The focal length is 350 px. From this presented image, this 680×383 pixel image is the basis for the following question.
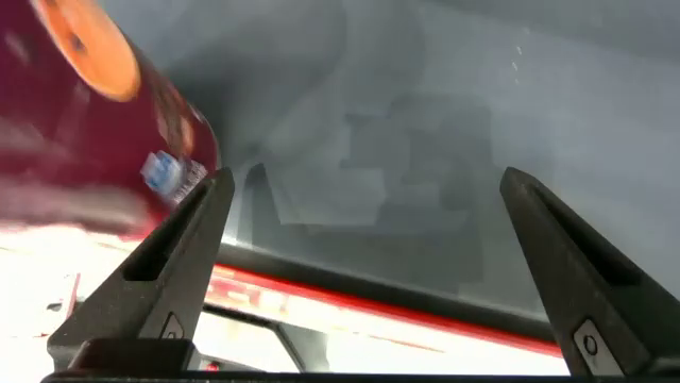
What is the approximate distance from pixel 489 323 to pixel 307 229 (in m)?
0.09

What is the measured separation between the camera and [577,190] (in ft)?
0.52

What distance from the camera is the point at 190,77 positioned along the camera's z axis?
0.16 meters

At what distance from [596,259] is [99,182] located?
0.12 meters

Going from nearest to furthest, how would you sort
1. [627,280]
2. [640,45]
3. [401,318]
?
[627,280] < [401,318] < [640,45]

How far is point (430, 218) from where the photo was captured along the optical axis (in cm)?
15.2

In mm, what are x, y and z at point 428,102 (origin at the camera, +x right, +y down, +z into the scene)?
(43, -41, 163)

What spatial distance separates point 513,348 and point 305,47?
16.1 cm

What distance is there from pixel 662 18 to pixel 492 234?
0.483ft

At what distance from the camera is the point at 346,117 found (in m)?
0.16

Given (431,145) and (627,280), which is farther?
(431,145)

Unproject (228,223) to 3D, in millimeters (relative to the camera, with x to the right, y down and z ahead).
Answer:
(-46, 14, 149)

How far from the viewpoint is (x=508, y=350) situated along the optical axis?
0.15 meters

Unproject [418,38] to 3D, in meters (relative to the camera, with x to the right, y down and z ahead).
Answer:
(0.039, -0.074, 0.168)

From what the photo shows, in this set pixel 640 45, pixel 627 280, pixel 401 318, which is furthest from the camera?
pixel 640 45

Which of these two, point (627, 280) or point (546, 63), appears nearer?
point (627, 280)

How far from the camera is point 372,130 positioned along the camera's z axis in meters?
0.16

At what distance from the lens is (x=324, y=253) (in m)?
0.15

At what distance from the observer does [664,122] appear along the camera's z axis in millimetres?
166

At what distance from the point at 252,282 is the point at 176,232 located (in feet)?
0.20

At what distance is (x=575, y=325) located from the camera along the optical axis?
8.2 centimetres

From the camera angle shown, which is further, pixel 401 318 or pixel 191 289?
pixel 401 318
